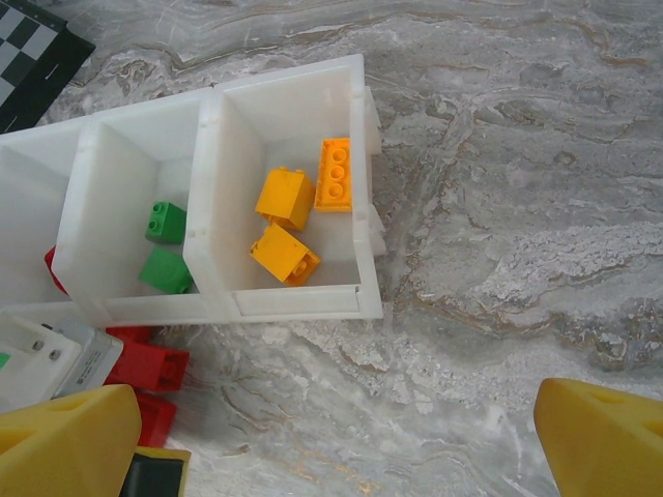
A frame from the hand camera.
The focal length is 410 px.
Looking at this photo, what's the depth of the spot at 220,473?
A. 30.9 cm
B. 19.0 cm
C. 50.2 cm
A. 30.9 cm
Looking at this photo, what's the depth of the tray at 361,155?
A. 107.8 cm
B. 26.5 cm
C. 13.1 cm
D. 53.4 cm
B. 26.5 cm
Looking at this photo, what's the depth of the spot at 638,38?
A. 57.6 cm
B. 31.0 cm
B. 31.0 cm
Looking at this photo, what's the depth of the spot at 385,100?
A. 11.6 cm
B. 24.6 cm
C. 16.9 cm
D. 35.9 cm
D. 35.9 cm
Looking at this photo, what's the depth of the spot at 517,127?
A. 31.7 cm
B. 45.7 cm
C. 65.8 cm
A. 31.7 cm
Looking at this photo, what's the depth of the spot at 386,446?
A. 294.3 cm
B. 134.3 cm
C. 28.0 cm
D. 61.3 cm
C. 28.0 cm
